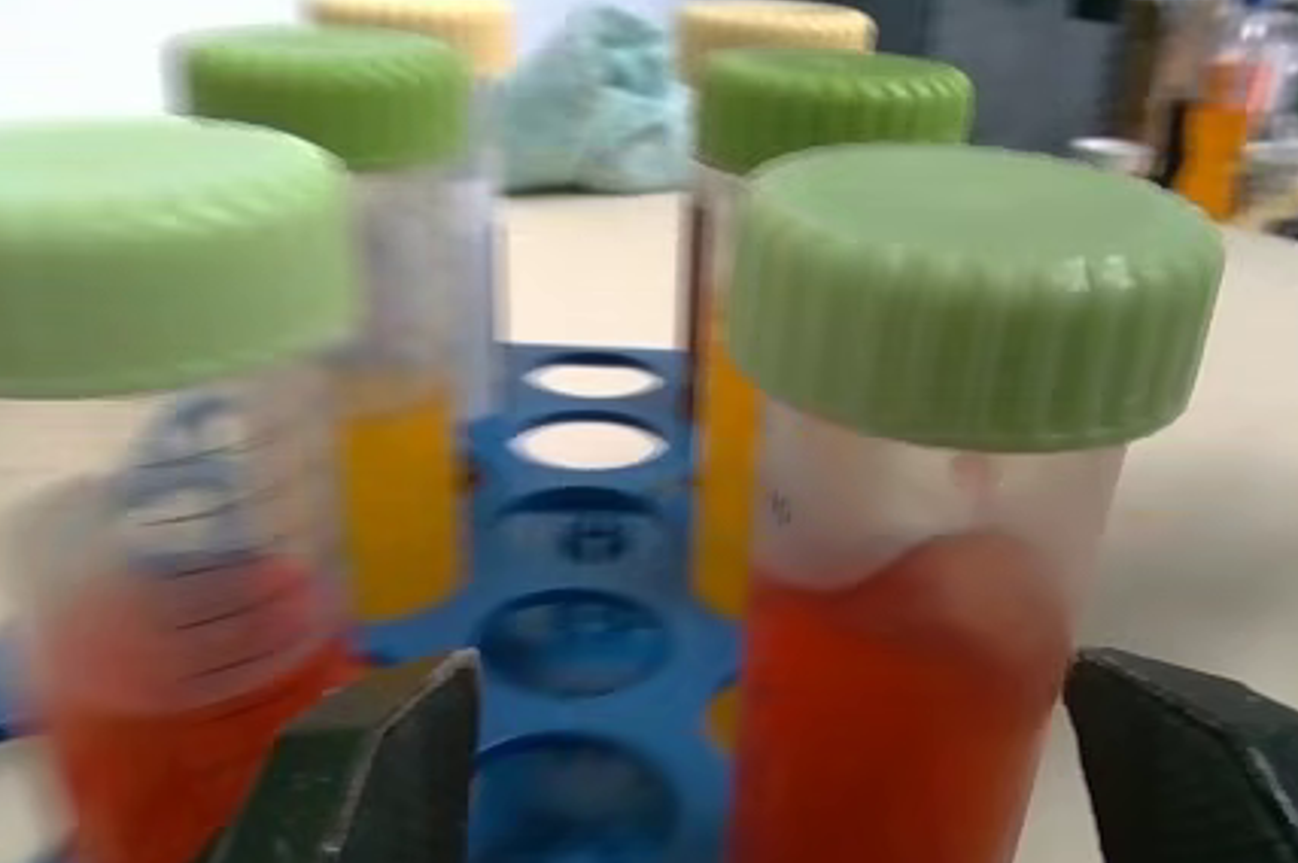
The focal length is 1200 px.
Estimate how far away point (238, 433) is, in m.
0.095
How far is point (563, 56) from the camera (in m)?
0.602
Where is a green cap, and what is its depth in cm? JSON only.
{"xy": [937, 296], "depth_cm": 7.3}
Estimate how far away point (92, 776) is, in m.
0.110
